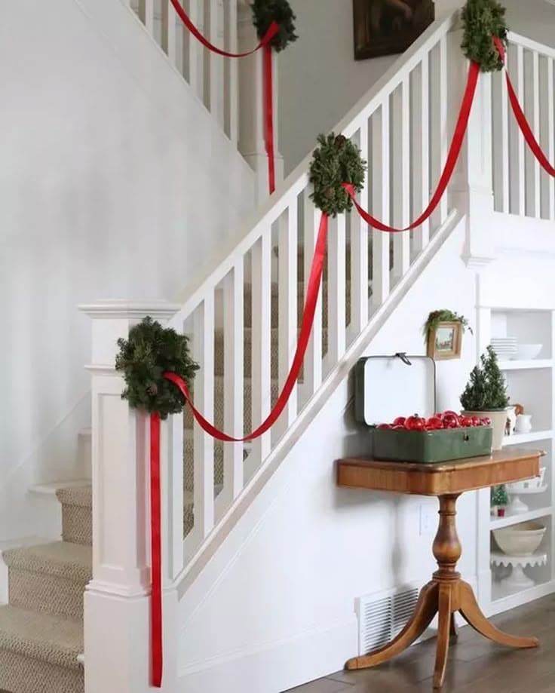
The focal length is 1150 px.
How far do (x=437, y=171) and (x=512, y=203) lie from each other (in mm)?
888

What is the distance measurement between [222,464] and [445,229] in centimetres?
139

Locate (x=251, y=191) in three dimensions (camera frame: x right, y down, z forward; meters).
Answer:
(-0.13, -0.78, 5.78)

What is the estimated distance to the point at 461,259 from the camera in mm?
4848

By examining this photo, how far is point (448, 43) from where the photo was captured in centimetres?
484

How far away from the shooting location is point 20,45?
4688 mm

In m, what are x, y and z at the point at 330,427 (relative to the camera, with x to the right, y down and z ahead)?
(0.19, 0.29, 4.17)

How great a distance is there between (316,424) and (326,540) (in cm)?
42

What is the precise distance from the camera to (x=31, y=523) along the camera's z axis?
454 centimetres

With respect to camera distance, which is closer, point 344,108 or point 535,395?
point 535,395

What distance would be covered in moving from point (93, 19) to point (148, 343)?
218cm

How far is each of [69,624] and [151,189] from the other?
2096 millimetres

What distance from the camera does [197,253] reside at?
5.44 metres

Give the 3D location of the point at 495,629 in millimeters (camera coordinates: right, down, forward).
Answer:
(819, 1061, 4320)

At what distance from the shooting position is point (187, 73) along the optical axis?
5613 millimetres

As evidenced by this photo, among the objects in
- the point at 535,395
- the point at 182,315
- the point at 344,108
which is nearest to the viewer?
the point at 182,315

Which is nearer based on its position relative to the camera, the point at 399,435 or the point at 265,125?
the point at 399,435

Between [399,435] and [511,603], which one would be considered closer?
[399,435]

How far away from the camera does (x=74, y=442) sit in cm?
480

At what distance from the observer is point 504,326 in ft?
18.8

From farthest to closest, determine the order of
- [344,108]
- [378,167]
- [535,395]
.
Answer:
[344,108] → [535,395] → [378,167]

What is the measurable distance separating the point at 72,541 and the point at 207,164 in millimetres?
2050

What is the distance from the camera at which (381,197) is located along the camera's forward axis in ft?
14.7
